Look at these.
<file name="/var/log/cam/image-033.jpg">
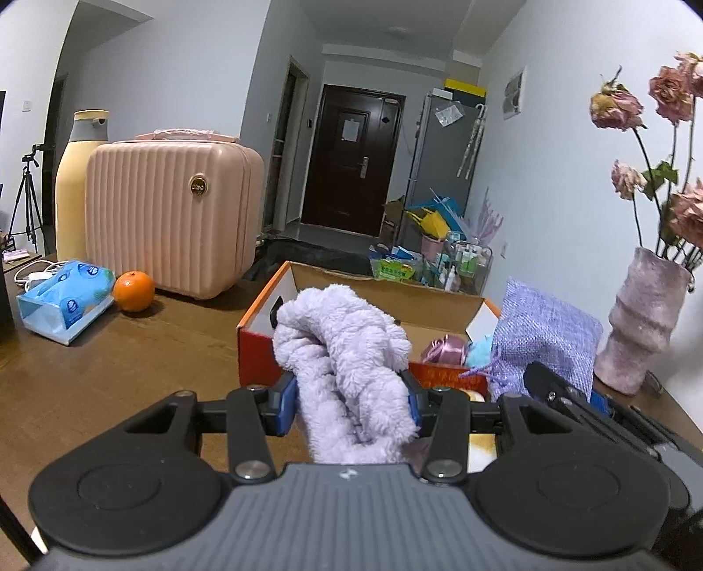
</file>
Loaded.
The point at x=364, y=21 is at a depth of 2.73 meters.
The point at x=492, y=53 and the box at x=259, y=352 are 3.41 meters apart.
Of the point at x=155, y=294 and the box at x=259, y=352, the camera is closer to the box at x=259, y=352.
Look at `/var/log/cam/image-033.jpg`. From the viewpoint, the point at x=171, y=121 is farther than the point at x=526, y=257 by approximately 0.93 meters.
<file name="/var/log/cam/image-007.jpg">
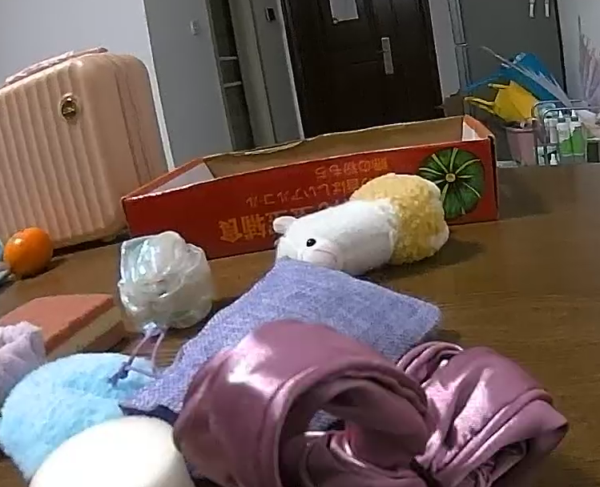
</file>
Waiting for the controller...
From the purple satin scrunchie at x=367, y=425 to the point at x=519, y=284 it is 0.27 meters.
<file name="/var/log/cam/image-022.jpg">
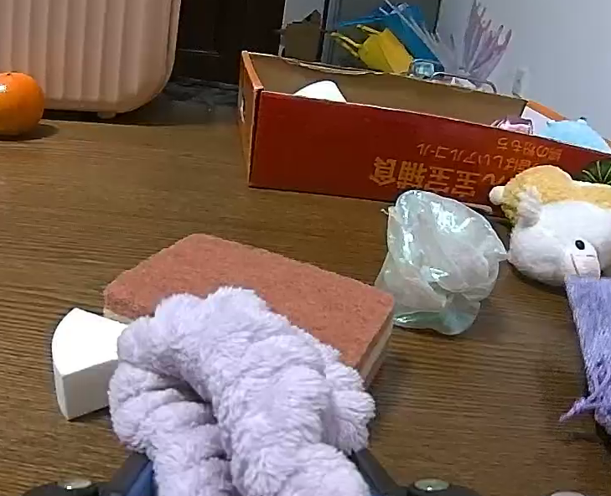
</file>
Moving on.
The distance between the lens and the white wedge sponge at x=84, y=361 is 0.20 meters.
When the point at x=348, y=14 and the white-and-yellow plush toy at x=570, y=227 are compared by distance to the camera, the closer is the white-and-yellow plush toy at x=570, y=227.
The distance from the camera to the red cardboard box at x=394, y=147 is 0.45 meters.
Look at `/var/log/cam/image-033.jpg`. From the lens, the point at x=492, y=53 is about 2.30 meters away.
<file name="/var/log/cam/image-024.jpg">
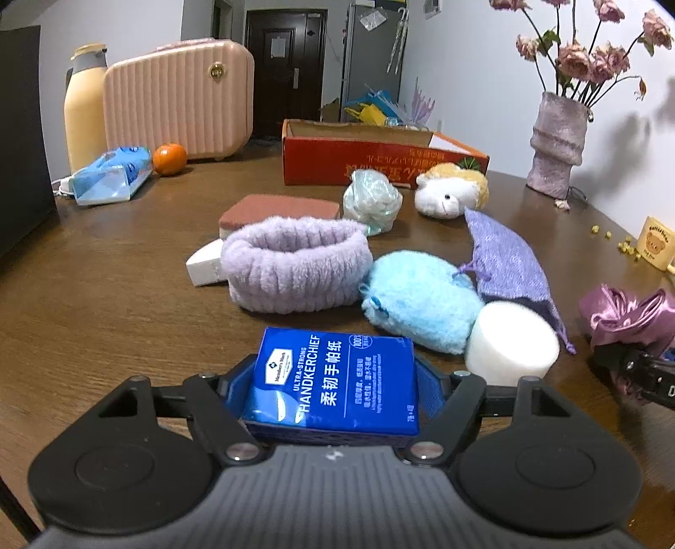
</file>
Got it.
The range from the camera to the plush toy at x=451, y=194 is 0.35 meters.
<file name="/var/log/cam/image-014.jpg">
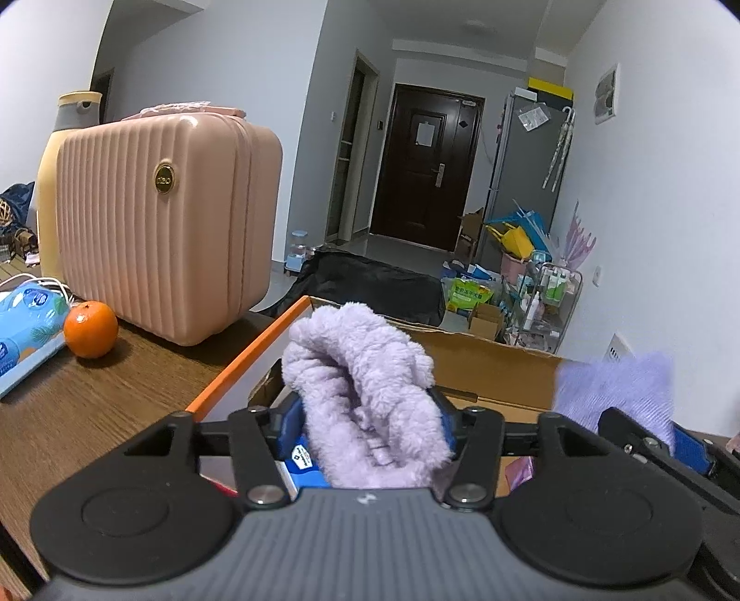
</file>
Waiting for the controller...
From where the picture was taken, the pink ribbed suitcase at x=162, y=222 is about 0.26 meters away.
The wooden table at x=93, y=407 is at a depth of 0.22 meters.
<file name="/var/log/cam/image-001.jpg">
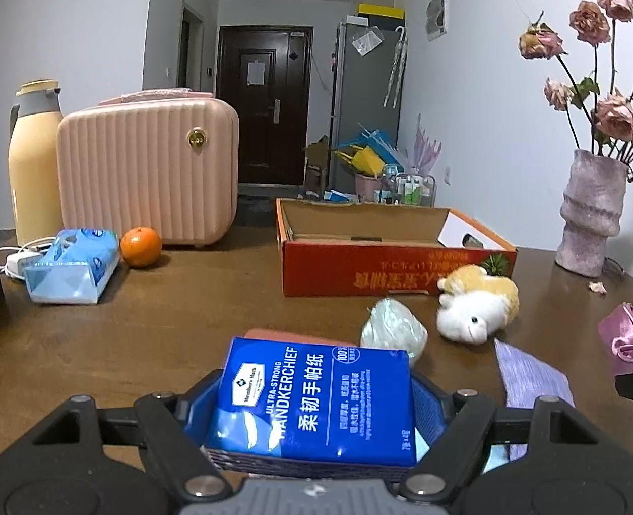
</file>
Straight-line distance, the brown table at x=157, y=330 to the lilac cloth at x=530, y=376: 0.36 meters.
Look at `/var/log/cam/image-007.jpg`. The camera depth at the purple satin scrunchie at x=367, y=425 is 0.10 meters.
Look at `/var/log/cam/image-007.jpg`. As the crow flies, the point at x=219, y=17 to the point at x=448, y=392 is 4.22 meters.
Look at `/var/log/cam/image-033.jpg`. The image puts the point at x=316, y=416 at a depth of 0.11 meters.
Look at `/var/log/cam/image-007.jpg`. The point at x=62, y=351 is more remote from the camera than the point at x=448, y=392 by 0.22 meters.
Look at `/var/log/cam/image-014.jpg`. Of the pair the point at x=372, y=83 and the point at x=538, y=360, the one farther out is the point at x=372, y=83.
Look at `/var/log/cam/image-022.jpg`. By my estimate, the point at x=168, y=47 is 0.58 meters from the camera.
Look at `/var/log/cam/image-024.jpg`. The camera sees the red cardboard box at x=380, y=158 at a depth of 0.43 meters.
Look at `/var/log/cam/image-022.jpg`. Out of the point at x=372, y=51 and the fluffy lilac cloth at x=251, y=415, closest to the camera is the fluffy lilac cloth at x=251, y=415.
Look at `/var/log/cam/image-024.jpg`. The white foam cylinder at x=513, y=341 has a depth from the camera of 0.16 meters.
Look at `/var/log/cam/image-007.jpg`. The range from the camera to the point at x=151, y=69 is 2.90 meters.
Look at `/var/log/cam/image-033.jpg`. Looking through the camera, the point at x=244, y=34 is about 2.03 meters away.
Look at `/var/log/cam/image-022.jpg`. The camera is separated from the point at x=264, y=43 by 4.76 meters.
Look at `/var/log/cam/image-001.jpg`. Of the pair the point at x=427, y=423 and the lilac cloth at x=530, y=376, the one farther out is the lilac cloth at x=530, y=376.
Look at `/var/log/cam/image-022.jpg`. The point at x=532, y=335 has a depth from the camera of 0.31 meters.
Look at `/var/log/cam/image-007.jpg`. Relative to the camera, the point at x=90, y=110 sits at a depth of 0.67 meters.
